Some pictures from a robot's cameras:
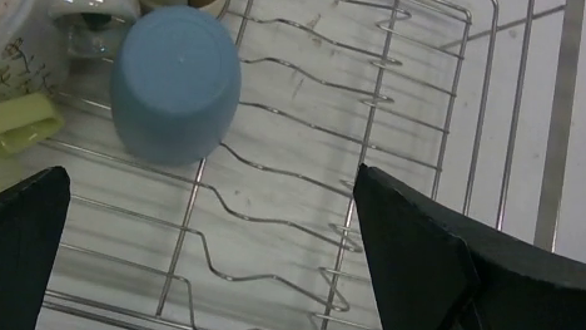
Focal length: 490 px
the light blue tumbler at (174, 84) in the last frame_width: 2.4 inches.
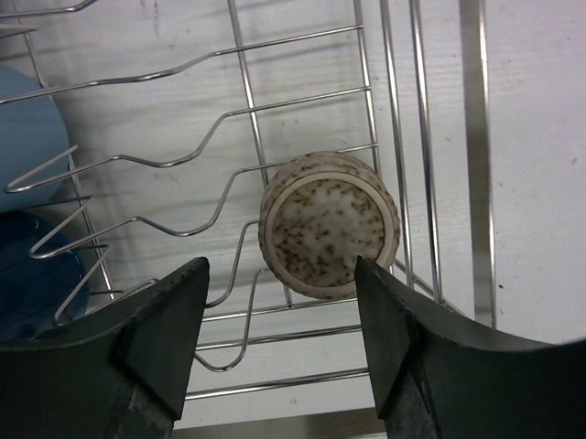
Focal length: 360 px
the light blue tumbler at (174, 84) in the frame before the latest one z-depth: 8.5 inches.
